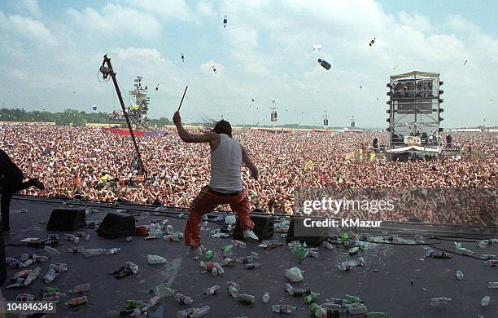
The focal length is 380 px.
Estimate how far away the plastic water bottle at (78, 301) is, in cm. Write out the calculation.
Edge pixels: (65, 303), (87, 297)
Physical span ≈ 15.4 cm
Span in pixels = sqrt((87 - 65)^2 + (303 - 297)^2) = 23 px
Depth = focal length * physical span / span in pixels = 380 * 15.4 / 23 = 254.4 cm
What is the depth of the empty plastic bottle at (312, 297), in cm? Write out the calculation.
Edge pixels: (304, 302), (318, 293)
Physical span ≈ 11.6 cm
Span in pixels = sqrt((318 - 304)^2 + (302 - 293)^2) = 17 px
Depth = focal length * physical span / span in pixels = 380 * 11.6 / 17 = 259.3 cm
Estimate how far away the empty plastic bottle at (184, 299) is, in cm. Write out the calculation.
Edge pixels: (175, 296), (193, 302)
Physical span ≈ 13.0 cm
Span in pixels = sqrt((193 - 175)^2 + (302 - 296)^2) = 19 px
Depth = focal length * physical span / span in pixels = 380 * 13.0 / 19 = 260.0 cm
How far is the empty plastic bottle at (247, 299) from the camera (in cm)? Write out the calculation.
Edge pixels: (237, 297), (254, 300)
Physical span ≈ 11.9 cm
Span in pixels = sqrt((254 - 237)^2 + (300 - 297)^2) = 17 px
Depth = focal length * physical span / span in pixels = 380 * 11.9 / 17 = 266.0 cm
